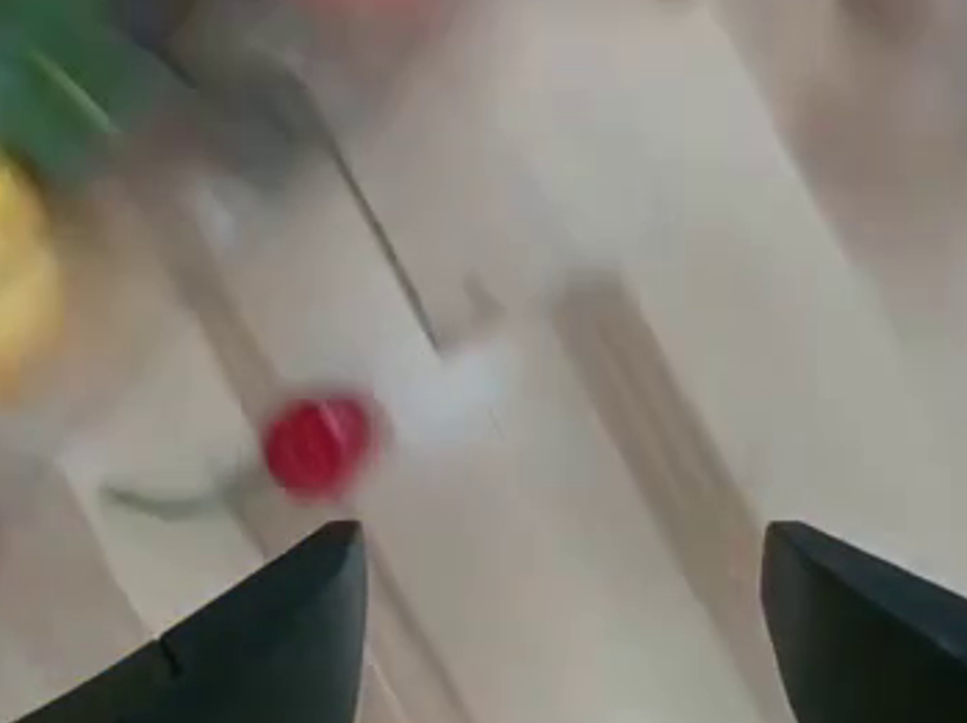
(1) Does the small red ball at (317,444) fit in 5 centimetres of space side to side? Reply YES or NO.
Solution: YES.
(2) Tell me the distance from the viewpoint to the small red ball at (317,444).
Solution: 18.3 centimetres.
